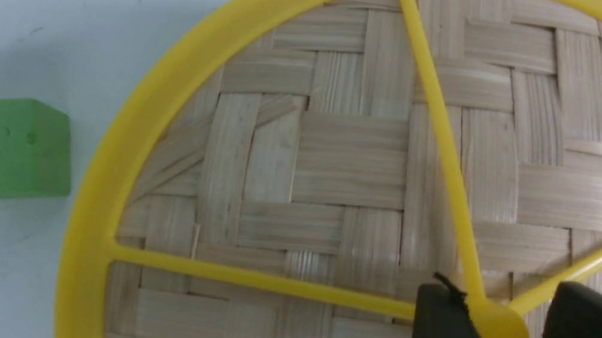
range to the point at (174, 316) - 14.7cm
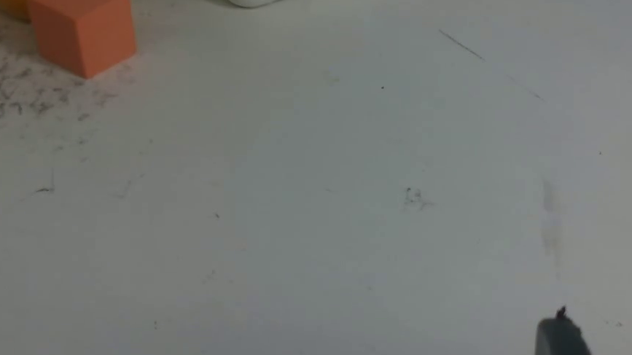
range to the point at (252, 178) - 31.5cm
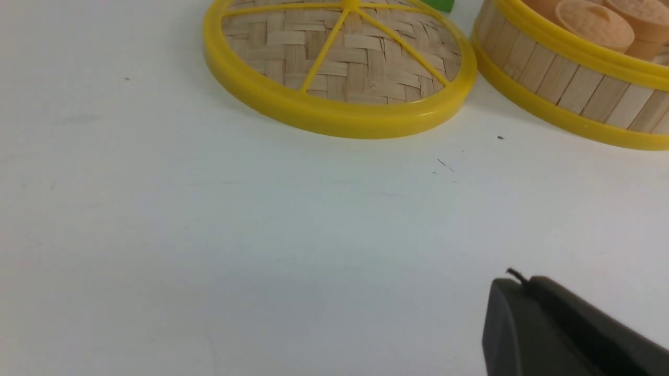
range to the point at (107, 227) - 23.8cm
